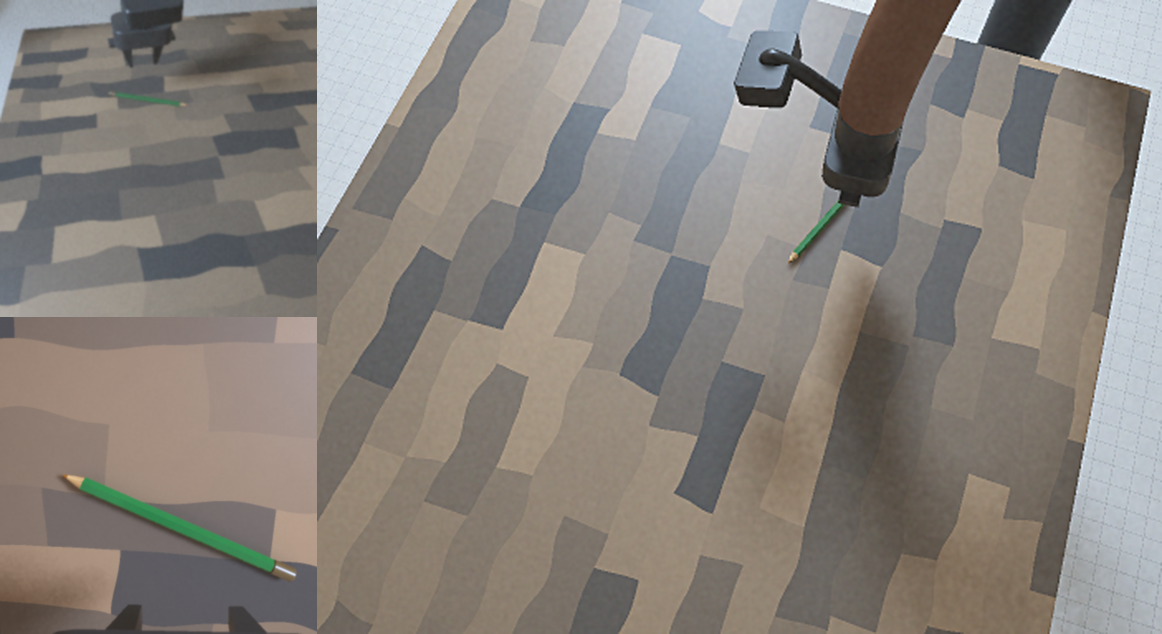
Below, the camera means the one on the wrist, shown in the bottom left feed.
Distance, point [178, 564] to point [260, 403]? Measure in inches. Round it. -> About 4 inches
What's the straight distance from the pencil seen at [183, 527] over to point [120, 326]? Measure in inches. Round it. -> About 5 inches
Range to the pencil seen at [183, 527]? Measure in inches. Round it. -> About 8 inches
